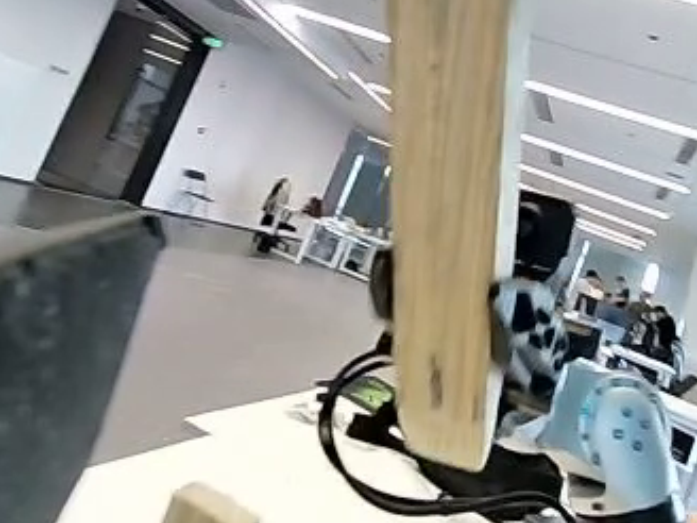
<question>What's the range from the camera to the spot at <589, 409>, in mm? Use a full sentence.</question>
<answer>Looking through the camera, the spot at <589, 409> is about 346 mm away.</answer>
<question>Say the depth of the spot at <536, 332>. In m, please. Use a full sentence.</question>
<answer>From the lens, the spot at <536, 332> is about 0.254 m away.</answer>
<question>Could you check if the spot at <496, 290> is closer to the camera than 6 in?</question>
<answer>no</answer>
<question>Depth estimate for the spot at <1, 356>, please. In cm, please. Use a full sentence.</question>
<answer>From where the picture was taken, the spot at <1, 356> is about 6.5 cm away.</answer>
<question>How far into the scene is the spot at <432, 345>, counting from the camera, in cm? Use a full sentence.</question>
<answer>The spot at <432, 345> appears at a camera distance of 23.9 cm.</answer>
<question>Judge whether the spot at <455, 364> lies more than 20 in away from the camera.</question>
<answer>no</answer>
